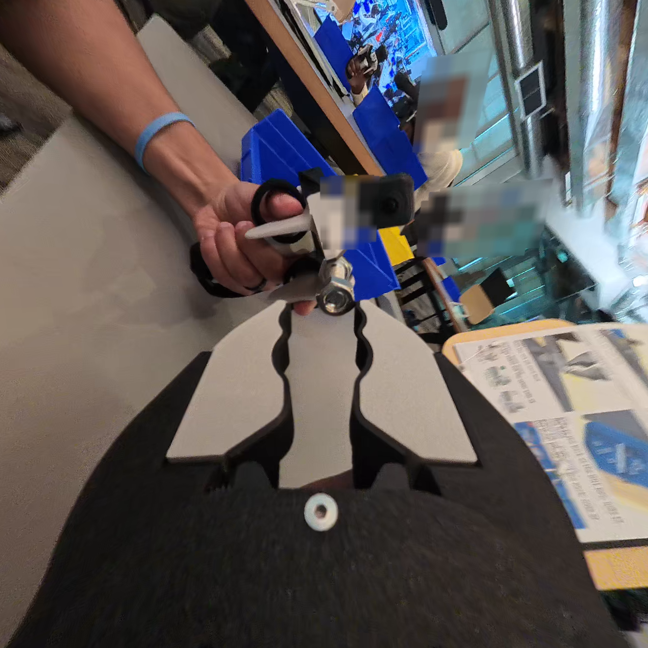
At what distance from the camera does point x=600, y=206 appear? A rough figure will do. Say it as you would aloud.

Four hundred thirty-two centimetres.

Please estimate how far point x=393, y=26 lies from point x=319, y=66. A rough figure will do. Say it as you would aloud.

Three hundred thirty-five centimetres.

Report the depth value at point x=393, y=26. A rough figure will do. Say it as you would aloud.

Two hundred eighty-three centimetres.

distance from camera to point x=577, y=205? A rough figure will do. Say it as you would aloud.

Four hundred forty centimetres.

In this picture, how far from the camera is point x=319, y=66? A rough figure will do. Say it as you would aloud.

Sixty-seven centimetres.

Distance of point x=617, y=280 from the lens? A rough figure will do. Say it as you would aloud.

Four hundred nine centimetres.

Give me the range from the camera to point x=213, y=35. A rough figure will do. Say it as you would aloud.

Two hundred twenty-seven centimetres.

